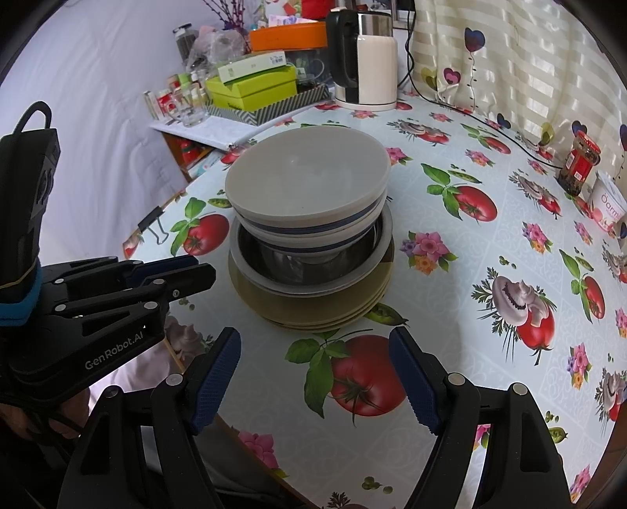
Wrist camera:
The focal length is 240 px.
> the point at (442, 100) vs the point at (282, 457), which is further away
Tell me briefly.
It's the point at (442, 100).
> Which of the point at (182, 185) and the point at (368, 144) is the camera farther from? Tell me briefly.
Farther: the point at (182, 185)
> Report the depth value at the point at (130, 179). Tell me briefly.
About 0.801 m.
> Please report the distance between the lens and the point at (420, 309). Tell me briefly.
About 0.197 m from the camera.
